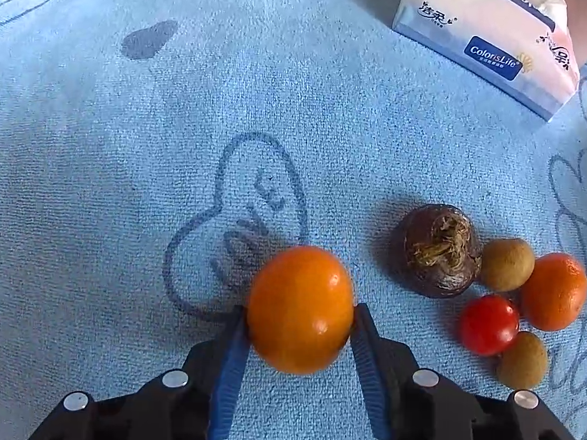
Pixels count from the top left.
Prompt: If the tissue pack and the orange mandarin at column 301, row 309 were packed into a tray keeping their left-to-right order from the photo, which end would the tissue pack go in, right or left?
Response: Right

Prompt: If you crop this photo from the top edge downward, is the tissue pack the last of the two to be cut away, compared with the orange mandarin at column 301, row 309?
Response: No

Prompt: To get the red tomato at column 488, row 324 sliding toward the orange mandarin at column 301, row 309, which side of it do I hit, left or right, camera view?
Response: Right

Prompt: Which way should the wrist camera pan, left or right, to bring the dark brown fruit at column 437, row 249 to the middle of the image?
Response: Right

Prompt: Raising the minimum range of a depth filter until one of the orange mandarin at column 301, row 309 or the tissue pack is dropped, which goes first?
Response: The orange mandarin

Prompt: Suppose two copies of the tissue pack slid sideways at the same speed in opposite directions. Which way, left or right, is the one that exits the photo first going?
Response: Right

